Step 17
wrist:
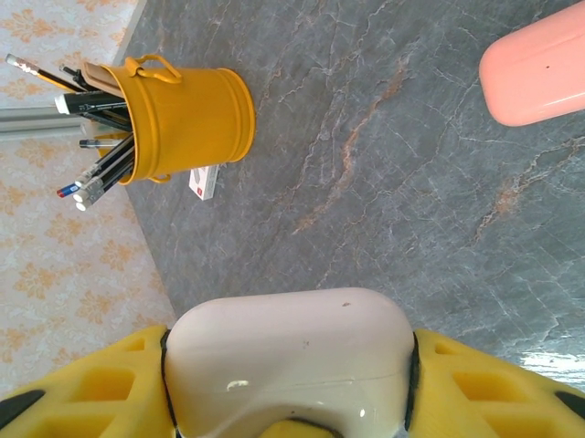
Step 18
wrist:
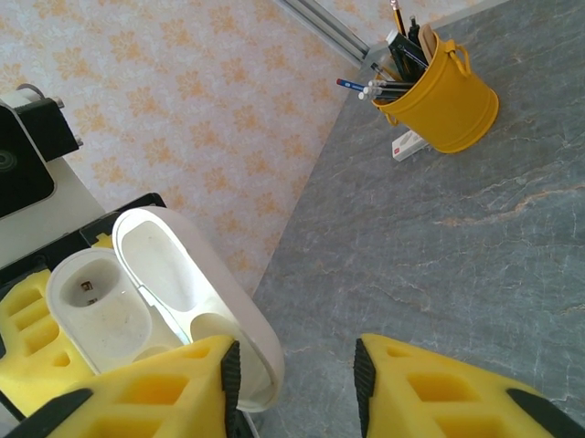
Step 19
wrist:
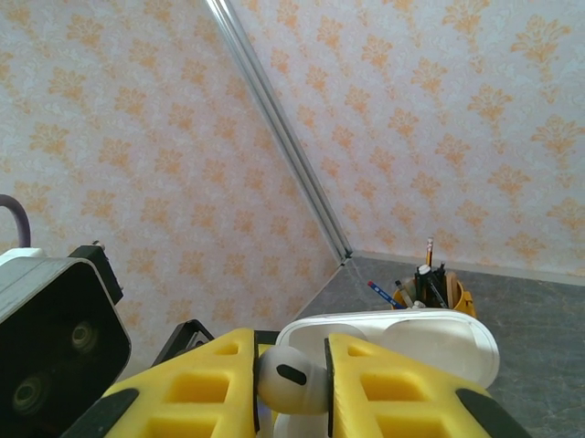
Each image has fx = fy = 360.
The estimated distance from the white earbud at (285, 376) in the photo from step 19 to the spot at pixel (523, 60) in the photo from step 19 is 52 cm.
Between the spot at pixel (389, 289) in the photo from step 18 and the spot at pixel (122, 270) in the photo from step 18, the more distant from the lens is the spot at pixel (389, 289) in the photo from step 18.
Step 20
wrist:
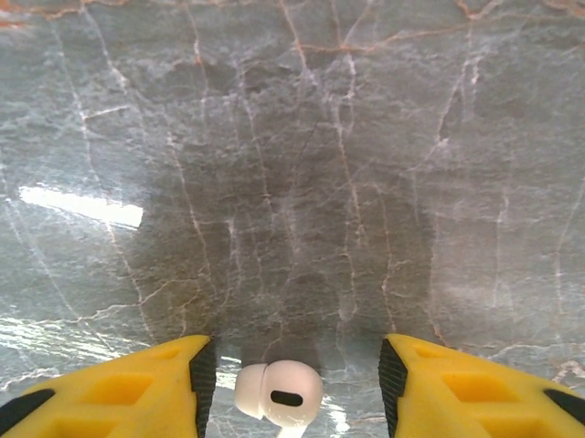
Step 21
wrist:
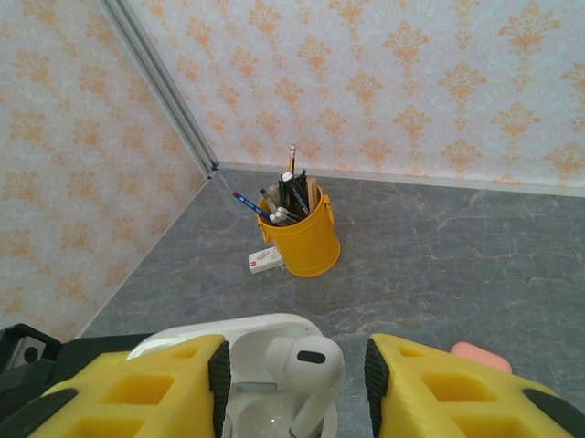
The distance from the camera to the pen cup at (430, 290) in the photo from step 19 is 49 cm.
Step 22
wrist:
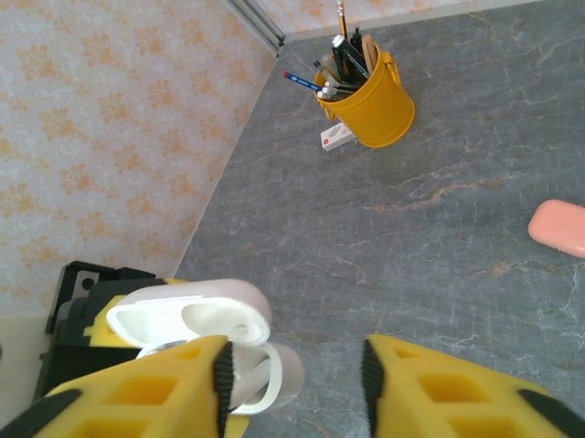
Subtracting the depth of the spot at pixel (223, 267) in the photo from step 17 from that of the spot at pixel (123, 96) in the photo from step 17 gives -20 cm.
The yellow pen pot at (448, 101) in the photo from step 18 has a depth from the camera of 38 cm.
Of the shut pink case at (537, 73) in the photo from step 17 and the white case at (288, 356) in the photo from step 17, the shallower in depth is the white case.
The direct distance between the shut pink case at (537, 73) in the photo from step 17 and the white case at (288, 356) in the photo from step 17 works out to 17 cm.
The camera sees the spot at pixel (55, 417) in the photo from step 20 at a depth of 6 cm.
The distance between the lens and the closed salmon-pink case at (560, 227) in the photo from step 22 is 33 cm.
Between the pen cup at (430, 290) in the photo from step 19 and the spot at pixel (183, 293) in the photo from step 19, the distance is 45 cm.
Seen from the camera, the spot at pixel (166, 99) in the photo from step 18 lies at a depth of 68 cm.
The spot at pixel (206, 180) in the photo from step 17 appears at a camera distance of 40 cm.
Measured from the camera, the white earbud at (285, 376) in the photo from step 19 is 7 cm away.
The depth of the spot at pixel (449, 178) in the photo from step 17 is 22 cm.
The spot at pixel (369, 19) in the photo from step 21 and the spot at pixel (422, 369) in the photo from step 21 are 52 cm apart.
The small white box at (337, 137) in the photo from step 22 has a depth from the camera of 55 cm.
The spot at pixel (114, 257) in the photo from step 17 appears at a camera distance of 64 cm.
